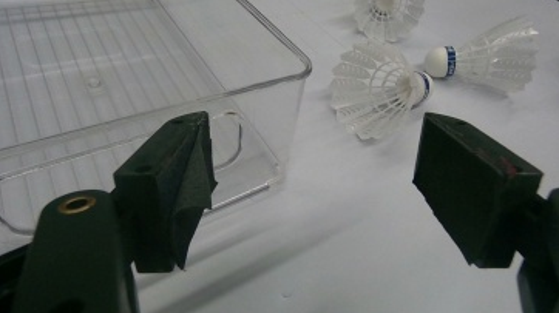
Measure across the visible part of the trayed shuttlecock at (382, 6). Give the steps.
Real span ≈ 6.1 cm
Edges: (355, 6), (422, 6)
Apparent span = 422 - 355 = 67 px
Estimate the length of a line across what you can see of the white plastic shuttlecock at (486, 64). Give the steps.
Real span ≈ 4.6 cm
Edges: (476, 38), (495, 88)
Apparent span = sqrt((495 - 476)^2 + (88 - 38)^2) = 53 px
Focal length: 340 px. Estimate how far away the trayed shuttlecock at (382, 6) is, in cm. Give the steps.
Distance = focal length * real span / apparent span = 340 * 6.1 / 67 = 31.0 cm
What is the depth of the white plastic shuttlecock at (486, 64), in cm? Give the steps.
Distance = focal length * real span / apparent span = 340 * 4.6 / 53 = 29.5 cm
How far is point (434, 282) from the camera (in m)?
0.17
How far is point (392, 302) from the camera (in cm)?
15.6
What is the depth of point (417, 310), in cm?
15.6
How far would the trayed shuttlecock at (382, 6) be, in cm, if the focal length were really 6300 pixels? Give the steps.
Distance = focal length * real span / apparent span = 6300 * 6.1 / 67 = 573.6 cm
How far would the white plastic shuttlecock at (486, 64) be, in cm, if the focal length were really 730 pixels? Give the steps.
Distance = focal length * real span / apparent span = 730 * 4.6 / 53 = 63.4 cm
